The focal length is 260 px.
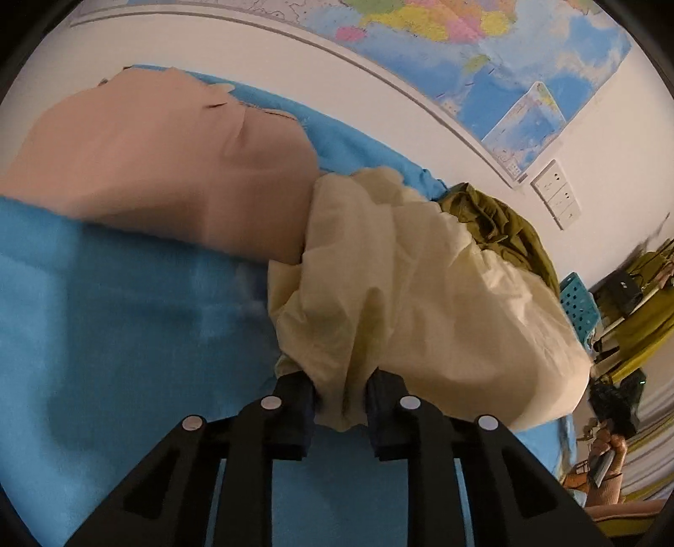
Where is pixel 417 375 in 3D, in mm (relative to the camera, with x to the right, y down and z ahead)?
(40, 43, 120)

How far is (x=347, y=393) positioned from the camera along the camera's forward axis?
0.315 ft

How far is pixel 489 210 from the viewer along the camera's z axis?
359 mm

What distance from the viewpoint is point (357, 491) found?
0.371ft

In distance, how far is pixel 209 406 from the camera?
0.340 feet

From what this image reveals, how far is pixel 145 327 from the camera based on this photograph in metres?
0.103

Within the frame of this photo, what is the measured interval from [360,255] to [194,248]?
10.2 centimetres

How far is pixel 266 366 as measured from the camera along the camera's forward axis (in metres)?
0.130

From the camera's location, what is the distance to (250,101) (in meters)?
0.254

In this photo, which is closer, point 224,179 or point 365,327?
point 365,327

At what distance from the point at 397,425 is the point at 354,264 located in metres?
0.068

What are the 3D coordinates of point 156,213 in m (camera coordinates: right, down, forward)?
(-0.106, -0.045, 0.118)

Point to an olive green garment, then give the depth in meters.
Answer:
(501, 223), 0.360 meters

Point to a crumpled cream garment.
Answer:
(421, 303)

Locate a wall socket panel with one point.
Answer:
[556, 194]

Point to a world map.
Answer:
[485, 63]

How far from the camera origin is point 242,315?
0.137 metres

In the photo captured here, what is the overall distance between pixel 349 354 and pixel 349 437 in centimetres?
7.3

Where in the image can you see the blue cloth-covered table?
(127, 337)

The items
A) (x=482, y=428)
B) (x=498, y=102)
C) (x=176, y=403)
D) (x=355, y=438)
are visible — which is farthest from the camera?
(x=498, y=102)

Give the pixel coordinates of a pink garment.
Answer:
[169,168]

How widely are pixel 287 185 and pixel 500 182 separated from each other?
0.447 m

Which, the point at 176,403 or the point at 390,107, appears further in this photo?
the point at 390,107
